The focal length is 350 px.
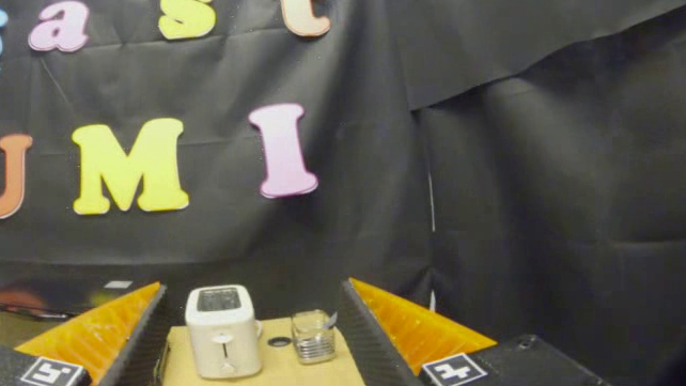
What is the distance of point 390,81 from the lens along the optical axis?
1060 millimetres

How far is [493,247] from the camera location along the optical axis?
0.851 metres

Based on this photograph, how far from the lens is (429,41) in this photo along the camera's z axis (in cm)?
92.5

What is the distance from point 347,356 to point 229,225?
0.512 m

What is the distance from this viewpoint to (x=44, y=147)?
71.3 centimetres

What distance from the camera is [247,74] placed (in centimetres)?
92.6

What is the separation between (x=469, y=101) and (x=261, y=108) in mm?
592

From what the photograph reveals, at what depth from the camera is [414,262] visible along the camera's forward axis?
1.081 metres

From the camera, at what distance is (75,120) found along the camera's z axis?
760 mm

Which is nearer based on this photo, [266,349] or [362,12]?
[266,349]

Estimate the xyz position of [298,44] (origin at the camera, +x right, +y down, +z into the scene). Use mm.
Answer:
(-118, -526, 978)

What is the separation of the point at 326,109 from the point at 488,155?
1.608 ft

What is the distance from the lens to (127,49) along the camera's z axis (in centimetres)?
80.1

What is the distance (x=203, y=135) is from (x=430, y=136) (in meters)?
0.683

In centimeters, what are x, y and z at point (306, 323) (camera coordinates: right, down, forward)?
(-6.2, 32.2, 69.7)

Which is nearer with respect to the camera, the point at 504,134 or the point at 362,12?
the point at 504,134

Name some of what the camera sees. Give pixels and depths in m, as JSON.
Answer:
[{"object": "toaster", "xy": [221, 330], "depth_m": 0.518}]

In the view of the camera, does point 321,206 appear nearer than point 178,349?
No
